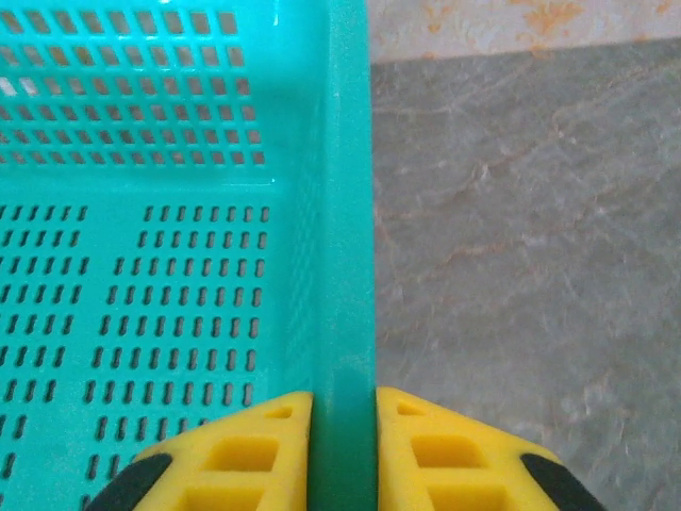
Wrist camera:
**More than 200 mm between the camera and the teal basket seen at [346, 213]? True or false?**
false

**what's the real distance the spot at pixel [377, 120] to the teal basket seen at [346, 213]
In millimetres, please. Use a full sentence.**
The Euclidean distance from the spot at pixel [377, 120] to the teal basket seen at [346, 213] measures 168 mm.

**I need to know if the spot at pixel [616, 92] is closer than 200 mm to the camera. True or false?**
false

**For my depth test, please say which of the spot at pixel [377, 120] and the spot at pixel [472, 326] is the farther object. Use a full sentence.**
When the spot at pixel [377, 120] and the spot at pixel [472, 326] are compared by camera distance, the farther is the spot at pixel [377, 120].

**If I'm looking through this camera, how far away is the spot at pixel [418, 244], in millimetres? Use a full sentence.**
The depth of the spot at pixel [418, 244] is 217 mm.

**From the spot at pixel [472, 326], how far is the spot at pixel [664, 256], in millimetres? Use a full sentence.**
A straight line from the spot at pixel [472, 326] to the spot at pixel [664, 256] would be 104 mm long.

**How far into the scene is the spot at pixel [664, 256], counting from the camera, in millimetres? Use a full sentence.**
Looking through the camera, the spot at pixel [664, 256] is about 206 mm away.

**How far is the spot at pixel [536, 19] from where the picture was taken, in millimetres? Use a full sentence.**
Relative to the camera, the spot at pixel [536, 19] sits at a depth of 251 mm.

